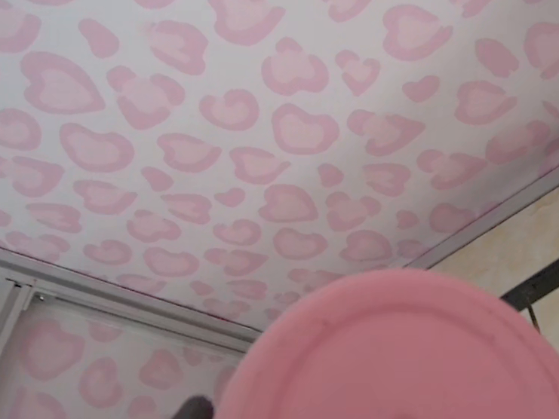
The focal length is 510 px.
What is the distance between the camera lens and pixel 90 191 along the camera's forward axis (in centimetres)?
65.1

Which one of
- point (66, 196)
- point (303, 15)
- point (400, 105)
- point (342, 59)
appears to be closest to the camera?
point (303, 15)

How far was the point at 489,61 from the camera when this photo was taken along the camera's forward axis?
1.466 ft

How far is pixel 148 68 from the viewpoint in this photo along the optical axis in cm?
50.8

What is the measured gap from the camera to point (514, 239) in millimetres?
542

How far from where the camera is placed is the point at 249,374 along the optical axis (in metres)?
0.084

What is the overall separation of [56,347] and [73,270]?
0.294ft

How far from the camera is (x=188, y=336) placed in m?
0.842

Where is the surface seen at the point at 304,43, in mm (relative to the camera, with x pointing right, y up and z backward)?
(25, 146, -463)

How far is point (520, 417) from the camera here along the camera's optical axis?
0.239ft

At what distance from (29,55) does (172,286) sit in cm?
37.7

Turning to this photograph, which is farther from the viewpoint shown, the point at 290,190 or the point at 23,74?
the point at 290,190

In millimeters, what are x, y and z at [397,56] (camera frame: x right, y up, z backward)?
(113, 137, -459)

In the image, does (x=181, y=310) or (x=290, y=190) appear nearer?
(x=290, y=190)

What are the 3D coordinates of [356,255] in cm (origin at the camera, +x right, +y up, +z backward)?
(11.1, -5.7, -70.6)

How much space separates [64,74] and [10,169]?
156 mm

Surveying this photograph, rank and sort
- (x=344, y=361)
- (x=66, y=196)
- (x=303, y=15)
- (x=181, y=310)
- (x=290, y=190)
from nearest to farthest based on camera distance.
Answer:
(x=344, y=361)
(x=303, y=15)
(x=290, y=190)
(x=66, y=196)
(x=181, y=310)

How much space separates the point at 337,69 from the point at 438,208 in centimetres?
23.6

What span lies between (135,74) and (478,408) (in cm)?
49.5

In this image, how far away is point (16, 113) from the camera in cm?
57.0

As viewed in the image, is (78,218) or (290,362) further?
(78,218)

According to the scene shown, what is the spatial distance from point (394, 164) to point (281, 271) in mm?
256

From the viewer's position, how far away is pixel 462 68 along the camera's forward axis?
0.458 metres
